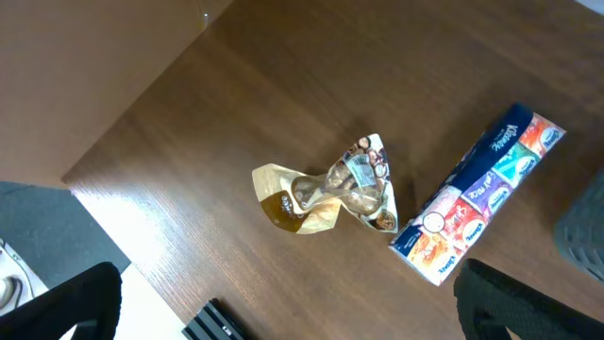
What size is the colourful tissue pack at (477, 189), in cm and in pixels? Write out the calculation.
Actual size ≈ 26.4 cm
Opposite edges: (413, 266), (540, 116)
Size in the image = √((540 - 413)² + (266 - 116)²) = 197 px
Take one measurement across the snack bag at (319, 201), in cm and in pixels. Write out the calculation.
Actual size ≈ 17.9 cm
Opposite edges: (268, 216), (390, 181)
Size in the image = √((390 - 268)² + (216 - 181)²) = 127 px
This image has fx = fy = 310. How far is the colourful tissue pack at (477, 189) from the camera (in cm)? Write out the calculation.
Depth = focal length × actual size / size in the image = 310 × 26.4 / 197 = 41.5 cm
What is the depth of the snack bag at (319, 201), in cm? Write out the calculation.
Depth = focal length × actual size / size in the image = 310 × 17.9 / 127 = 43.7 cm
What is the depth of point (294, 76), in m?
0.532
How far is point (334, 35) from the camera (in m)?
0.539
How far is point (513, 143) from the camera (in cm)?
40.1
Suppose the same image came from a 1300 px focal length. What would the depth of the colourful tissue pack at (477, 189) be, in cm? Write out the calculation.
Depth = focal length × actual size / size in the image = 1300 × 26.4 / 197 = 174.2 cm
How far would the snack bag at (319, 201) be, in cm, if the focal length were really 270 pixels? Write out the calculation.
Depth = focal length × actual size / size in the image = 270 × 17.9 / 127 = 38.1 cm
